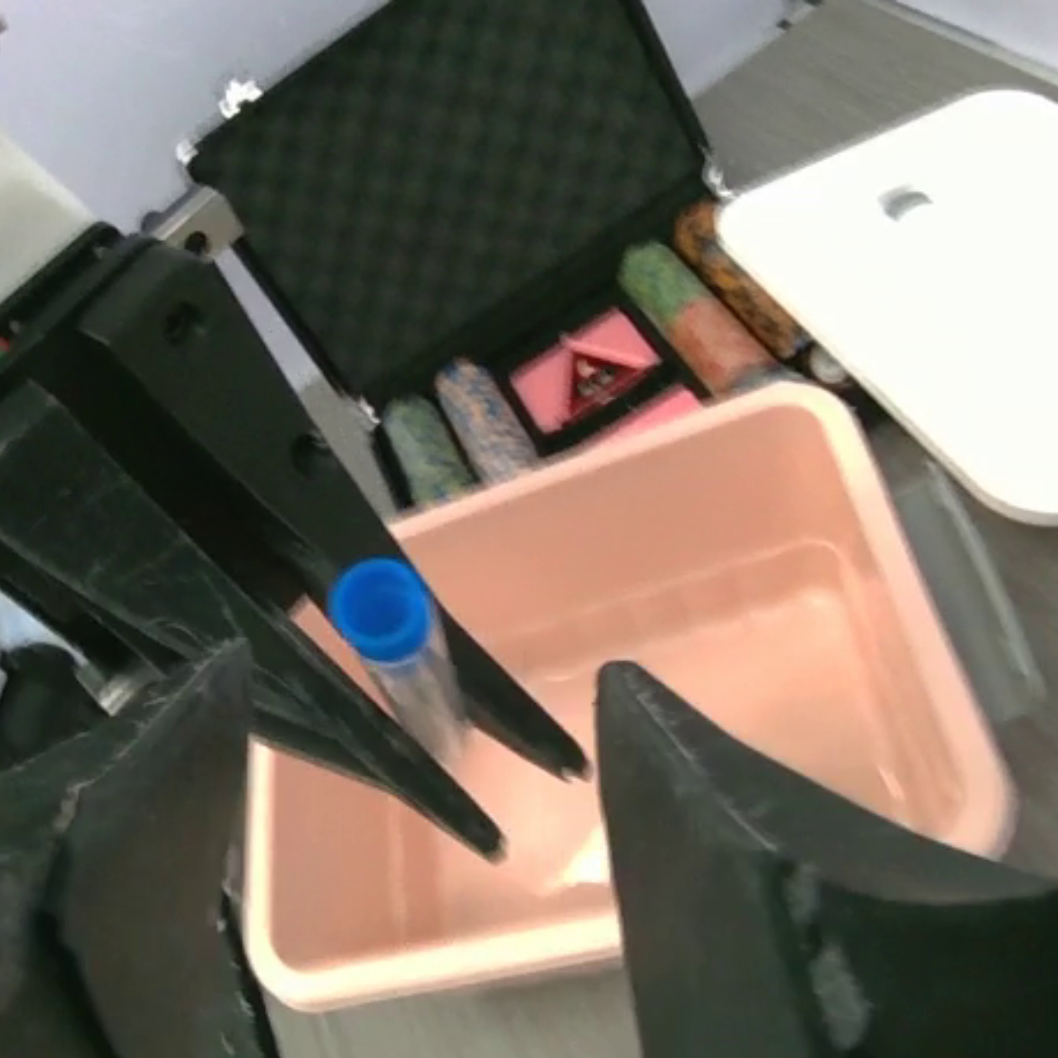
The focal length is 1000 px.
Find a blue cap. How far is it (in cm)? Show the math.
Location: (375, 601)
Edges: (345, 571), (422, 647)
Apparent size = sqrt((422 - 345)**2 + (647 - 571)**2) = 108 px
Physical size ~ 1.5 cm
Distance from the camera = focal length * physical size / apparent size = 1000 * 1.5 / 108 = 13.9 cm
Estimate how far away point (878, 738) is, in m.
0.47
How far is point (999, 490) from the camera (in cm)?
45.7
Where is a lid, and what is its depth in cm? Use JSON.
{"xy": [1042, 294], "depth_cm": 53.1}
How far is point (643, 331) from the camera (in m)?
0.65
